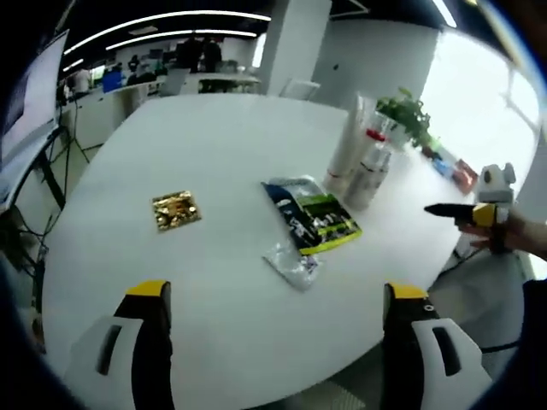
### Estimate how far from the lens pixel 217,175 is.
about 0.307 meters

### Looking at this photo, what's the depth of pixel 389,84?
about 1.867 meters

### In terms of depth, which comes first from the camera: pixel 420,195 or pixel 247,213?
pixel 247,213

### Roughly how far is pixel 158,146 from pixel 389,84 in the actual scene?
about 2.959 meters

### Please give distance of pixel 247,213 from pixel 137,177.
about 0.228 meters

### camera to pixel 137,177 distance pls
about 0.262 meters

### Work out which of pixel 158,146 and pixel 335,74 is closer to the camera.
pixel 158,146

